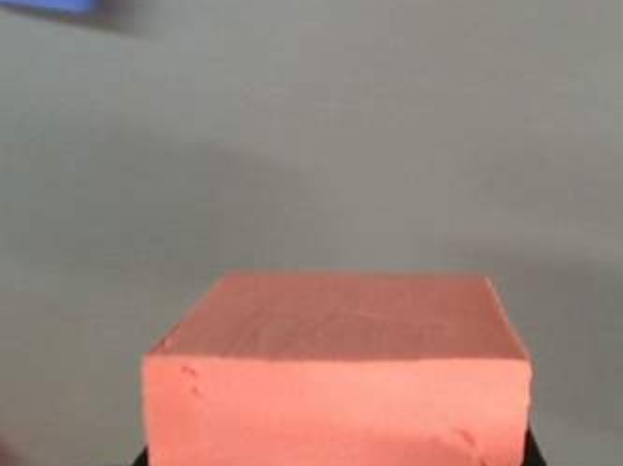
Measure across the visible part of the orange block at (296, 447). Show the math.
Real size ≈ 6.1 cm
Opposite edges: (148, 447), (522, 447)
Size in pixels = 522 - 148 = 374 px
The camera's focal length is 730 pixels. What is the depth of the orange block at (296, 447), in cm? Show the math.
Distance = focal length * real size / size in pixels = 730 * 6.1 / 374 = 11.9 cm
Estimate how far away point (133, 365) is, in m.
0.345
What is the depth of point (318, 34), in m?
0.311
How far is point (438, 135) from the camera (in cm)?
31.3
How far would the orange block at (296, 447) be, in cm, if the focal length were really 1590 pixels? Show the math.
Distance = focal length * real size / size in pixels = 1590 * 6.1 / 374 = 25.9 cm
